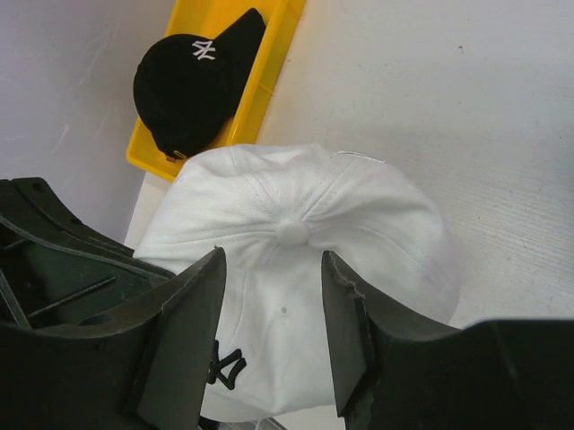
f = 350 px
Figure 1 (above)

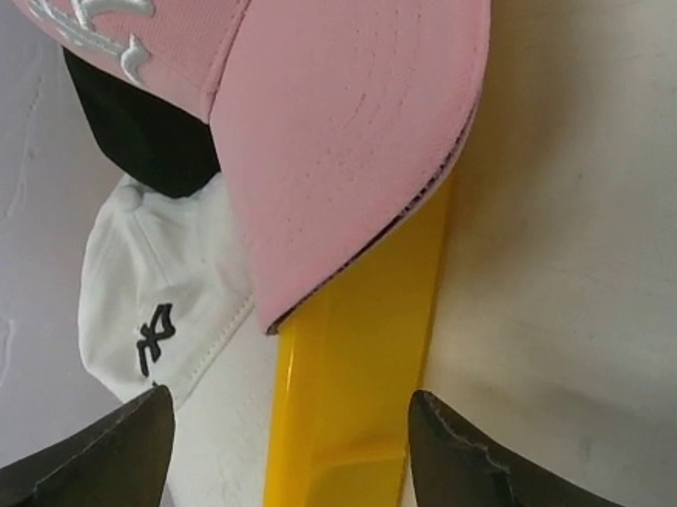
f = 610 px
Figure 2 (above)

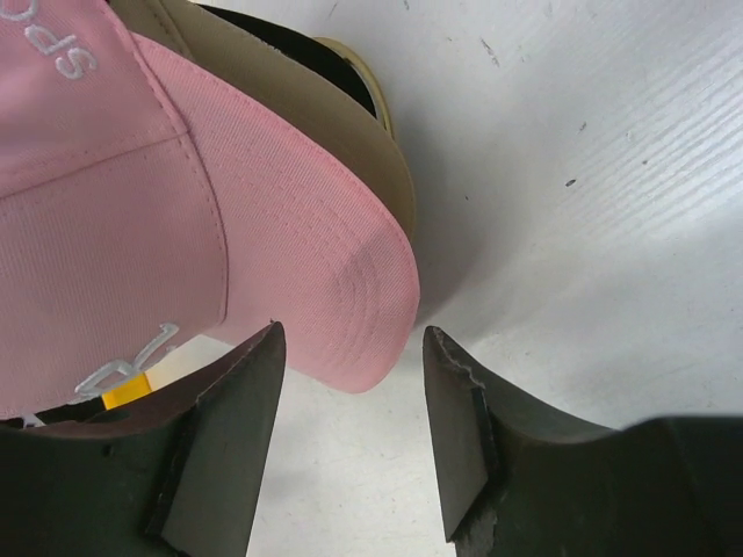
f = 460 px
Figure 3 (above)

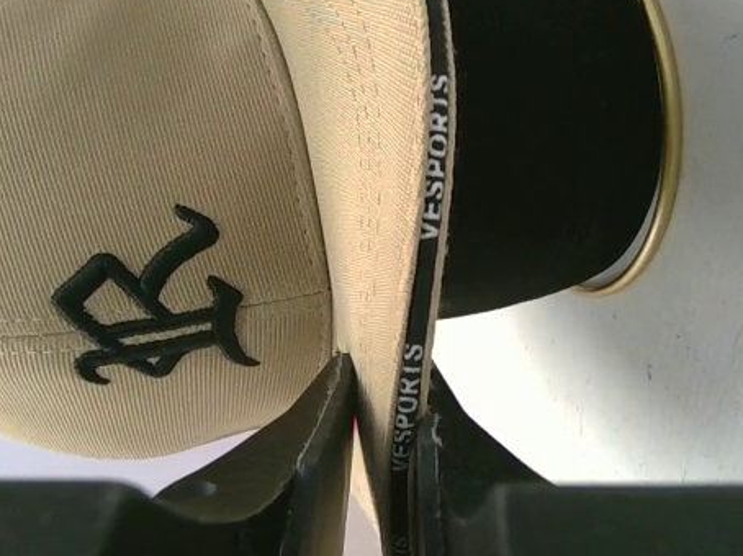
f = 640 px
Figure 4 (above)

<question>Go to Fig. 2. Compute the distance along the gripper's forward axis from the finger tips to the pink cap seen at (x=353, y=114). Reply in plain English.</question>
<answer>4.9 cm.</answer>
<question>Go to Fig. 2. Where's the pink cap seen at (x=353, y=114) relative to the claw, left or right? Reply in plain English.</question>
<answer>Right, I think.</answer>
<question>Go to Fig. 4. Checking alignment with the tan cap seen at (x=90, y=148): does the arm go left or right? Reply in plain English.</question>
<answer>It's left for the tan cap seen at (x=90, y=148).</answer>
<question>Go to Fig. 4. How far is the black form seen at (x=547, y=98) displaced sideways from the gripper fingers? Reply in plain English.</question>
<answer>4.3 cm to the right to line up with the black form seen at (x=547, y=98).</answer>
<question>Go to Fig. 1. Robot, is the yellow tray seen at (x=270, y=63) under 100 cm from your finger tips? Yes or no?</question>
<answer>Yes</answer>
